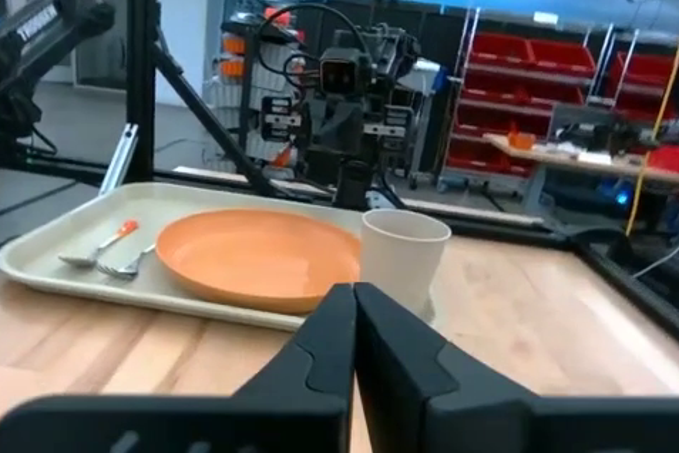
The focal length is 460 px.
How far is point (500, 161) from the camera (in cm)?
358.8
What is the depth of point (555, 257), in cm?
67.0
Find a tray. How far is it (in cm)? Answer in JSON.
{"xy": [153, 204], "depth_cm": 66.4}
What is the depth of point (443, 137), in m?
3.632
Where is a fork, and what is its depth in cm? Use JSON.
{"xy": [83, 262], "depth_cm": 48.0}
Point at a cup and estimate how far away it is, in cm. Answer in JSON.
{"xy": [412, 245], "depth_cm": 37.9}
